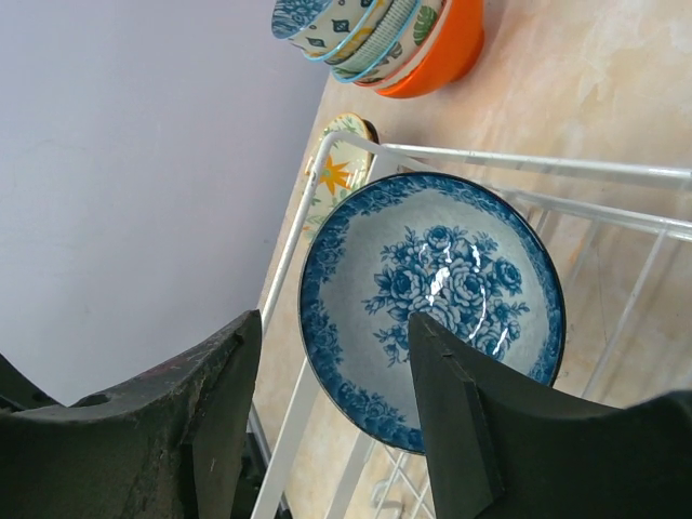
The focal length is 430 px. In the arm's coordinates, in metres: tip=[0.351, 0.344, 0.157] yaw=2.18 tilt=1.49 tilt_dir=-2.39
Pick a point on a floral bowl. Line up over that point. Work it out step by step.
Floral bowl: pixel (430, 243)
Going straight down, the gripper lands at: (576, 375)
Error right in the picture ≈ -0.011 m
Error up in the picture ≈ 0.059 m
Picture right, in the arm's axes = (cos(yaw), sin(yaw)) = (cos(2.18), sin(2.18)) = (-0.572, 0.820)
Picture up, in the arm's axes = (-sin(yaw), cos(yaw)) = (-0.820, -0.572)
Move = error right · picture right + error up · picture up = -0.011 · (-0.572, 0.820) + 0.059 · (-0.820, -0.572) = (-0.042, -0.043) m
Goal = tip + move = (0.351, 0.344) + (-0.042, -0.043) = (0.309, 0.301) m
Distance to move = √((-0.042)² + (-0.043)²) = 0.060 m
Lined up before the move (within 0.02 m)? 0.060 ≥ 0.02, so no
